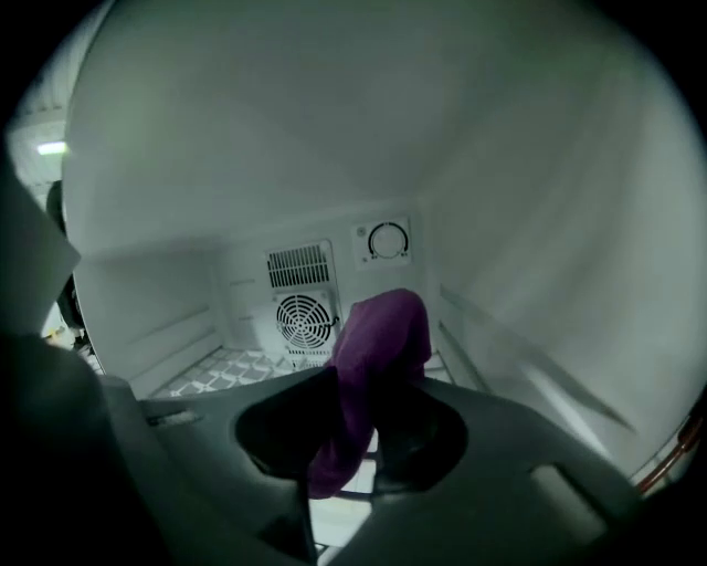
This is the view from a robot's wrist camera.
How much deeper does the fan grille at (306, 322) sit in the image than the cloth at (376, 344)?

In this image, the fan grille at (306, 322) is behind the cloth at (376, 344) by roughly 11.7 cm.

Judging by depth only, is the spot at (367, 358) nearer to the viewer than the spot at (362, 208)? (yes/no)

yes

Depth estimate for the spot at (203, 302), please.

The spot at (203, 302) has a depth from the camera of 22.0 cm.

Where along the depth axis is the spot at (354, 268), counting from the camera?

From where the picture was taken, the spot at (354, 268) is about 18.8 cm away.

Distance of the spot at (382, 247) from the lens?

The spot at (382, 247) appears at a camera distance of 17.7 cm.

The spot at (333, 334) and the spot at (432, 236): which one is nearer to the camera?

Between the spot at (432, 236) and the spot at (333, 334), the nearer to the camera turns out to be the spot at (432, 236).

